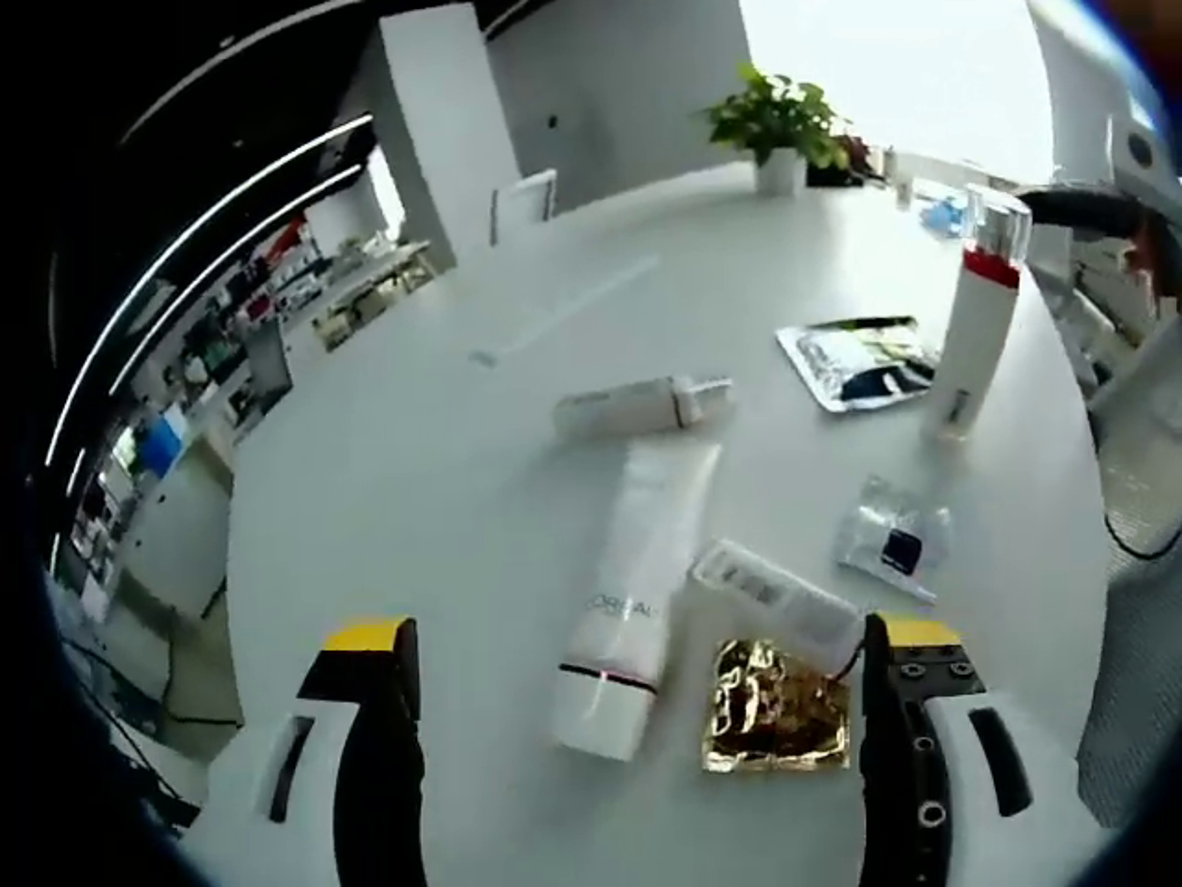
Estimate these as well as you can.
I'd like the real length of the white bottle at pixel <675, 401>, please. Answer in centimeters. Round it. Roughly 12 cm
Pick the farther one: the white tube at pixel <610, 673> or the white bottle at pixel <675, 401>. The white bottle
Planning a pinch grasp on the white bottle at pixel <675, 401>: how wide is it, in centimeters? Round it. Roughly 3 cm
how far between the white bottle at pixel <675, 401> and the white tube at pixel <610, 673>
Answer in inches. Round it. Roughly 7 in
